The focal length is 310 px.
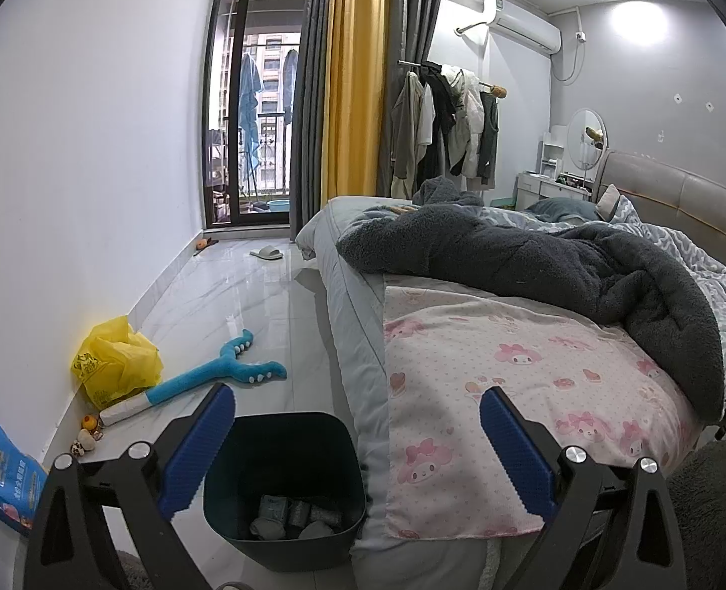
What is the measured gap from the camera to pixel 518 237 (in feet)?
1.822

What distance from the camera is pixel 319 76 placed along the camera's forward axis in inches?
64.68

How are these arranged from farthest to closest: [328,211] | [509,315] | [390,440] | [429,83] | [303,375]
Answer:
[429,83] → [328,211] → [303,375] → [509,315] → [390,440]

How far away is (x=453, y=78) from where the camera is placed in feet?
5.602

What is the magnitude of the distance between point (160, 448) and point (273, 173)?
3431mm

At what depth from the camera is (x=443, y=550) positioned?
215 mm

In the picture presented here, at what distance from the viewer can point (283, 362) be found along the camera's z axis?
3.289 feet

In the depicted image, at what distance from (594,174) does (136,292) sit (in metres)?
3.031

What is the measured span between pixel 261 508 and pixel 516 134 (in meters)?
2.968

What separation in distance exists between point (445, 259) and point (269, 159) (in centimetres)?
302.5

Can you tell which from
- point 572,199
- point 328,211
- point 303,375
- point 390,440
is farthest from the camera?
point 572,199

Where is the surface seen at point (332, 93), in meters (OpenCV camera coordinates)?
(-0.192, -1.347, 1.741)

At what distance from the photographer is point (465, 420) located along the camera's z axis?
0.924 ft

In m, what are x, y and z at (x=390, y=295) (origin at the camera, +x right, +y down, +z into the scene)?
(0.042, 0.000, 0.476)

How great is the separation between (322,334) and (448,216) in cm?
75.5

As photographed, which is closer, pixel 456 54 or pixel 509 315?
pixel 509 315

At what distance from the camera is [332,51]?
158.8 cm

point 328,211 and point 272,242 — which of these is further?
point 272,242

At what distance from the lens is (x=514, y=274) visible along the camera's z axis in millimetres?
535

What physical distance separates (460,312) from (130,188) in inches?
54.12

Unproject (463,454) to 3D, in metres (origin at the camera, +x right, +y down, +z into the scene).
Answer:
(0.096, 0.150, 0.253)

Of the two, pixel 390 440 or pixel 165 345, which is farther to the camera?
pixel 165 345

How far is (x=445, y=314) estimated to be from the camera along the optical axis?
17.89 inches
